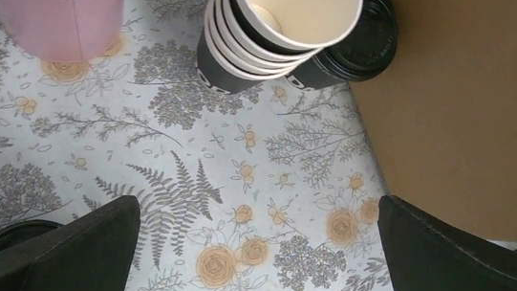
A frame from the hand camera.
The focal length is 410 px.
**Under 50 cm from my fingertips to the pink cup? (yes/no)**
Yes.

